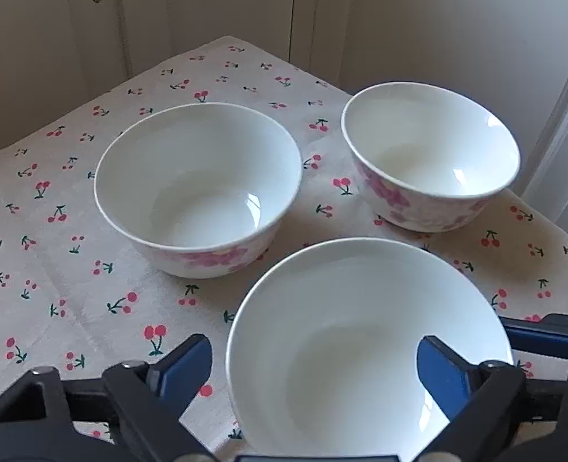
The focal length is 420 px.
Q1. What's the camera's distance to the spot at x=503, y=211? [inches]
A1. 10.5 inches

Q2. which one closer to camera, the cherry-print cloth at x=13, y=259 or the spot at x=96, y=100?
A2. the cherry-print cloth at x=13, y=259

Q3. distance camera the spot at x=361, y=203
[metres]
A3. 0.266 metres

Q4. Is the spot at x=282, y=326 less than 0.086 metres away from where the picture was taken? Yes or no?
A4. no

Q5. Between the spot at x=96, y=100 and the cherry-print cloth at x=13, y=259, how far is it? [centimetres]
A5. 17.0 centimetres

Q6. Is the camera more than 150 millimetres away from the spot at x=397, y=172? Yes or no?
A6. yes

